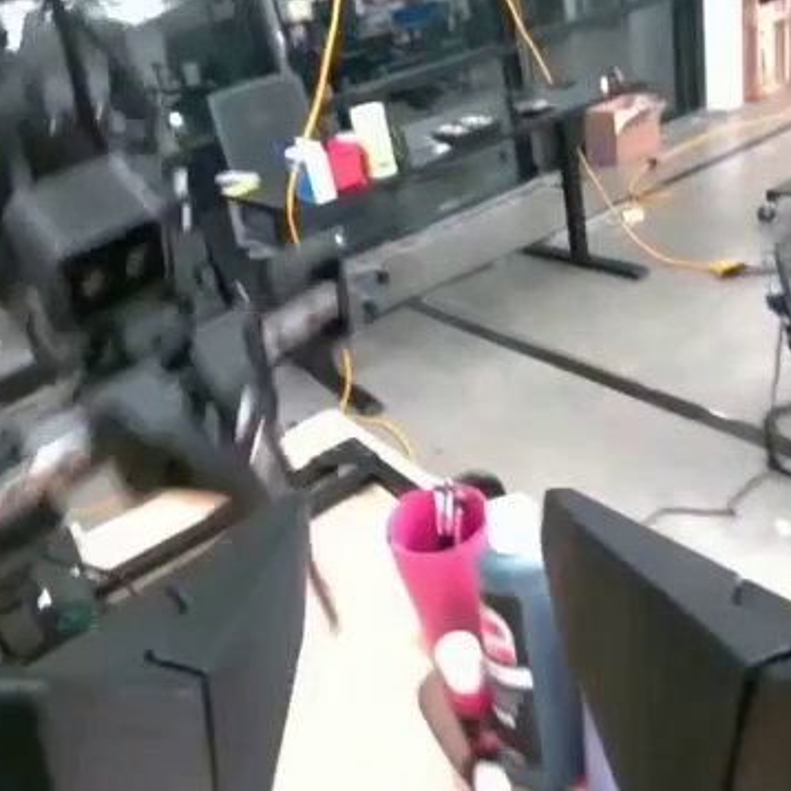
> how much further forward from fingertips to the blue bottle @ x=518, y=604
8.9 inches in the pointing direction.
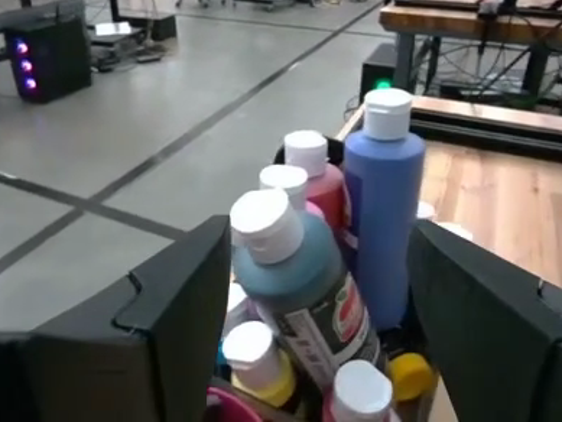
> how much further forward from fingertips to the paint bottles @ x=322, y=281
3.2 inches in the pointing direction.
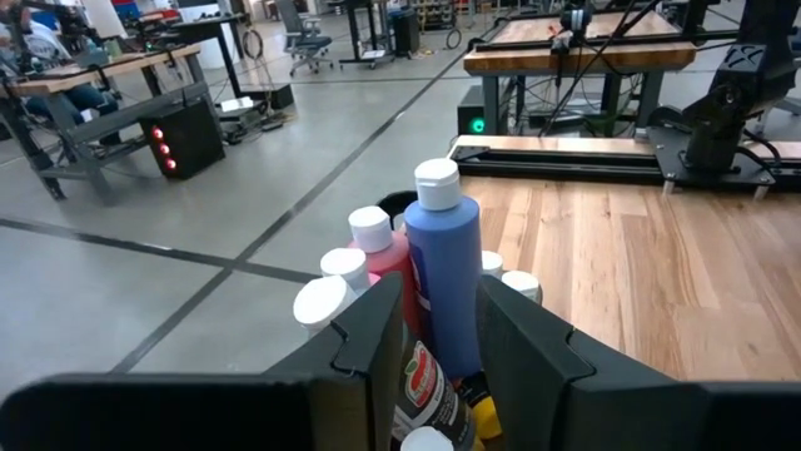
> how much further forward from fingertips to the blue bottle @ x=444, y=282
5.7 inches in the pointing direction.
